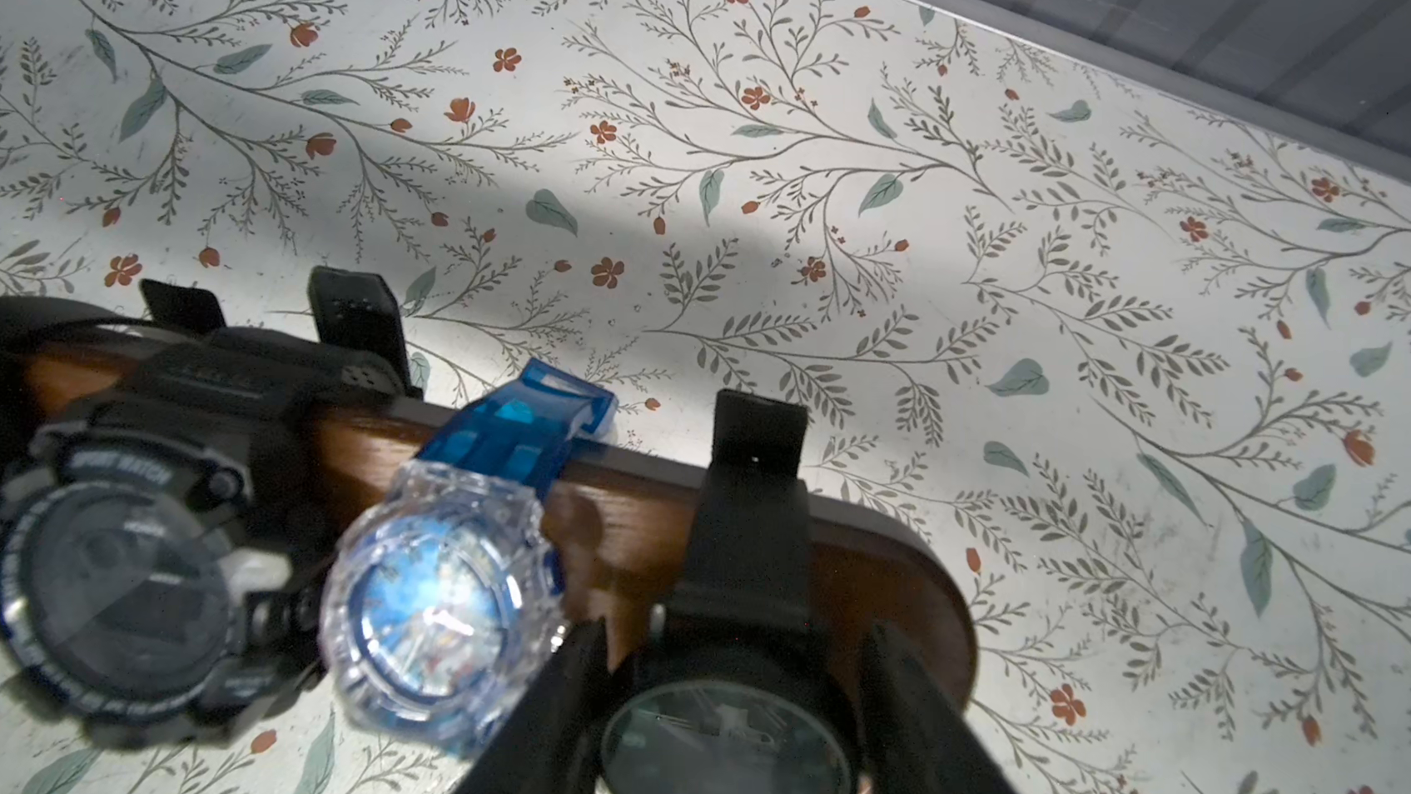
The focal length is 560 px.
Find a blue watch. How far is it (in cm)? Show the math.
Position in the image: (440, 603)
Endpoints: (361, 516), (561, 576)
Size in pixels = sqrt((561 - 361)^2 + (576 - 516)^2) = 209 px
Real size ≈ 3.3 cm
Depth = focal length * real size / size in pixels = 560 * 3.3 / 209 = 8.8 cm
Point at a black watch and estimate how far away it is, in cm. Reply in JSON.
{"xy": [728, 746], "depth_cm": 7.9}
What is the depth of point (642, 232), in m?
0.30
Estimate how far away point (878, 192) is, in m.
0.31
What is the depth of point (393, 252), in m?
0.28
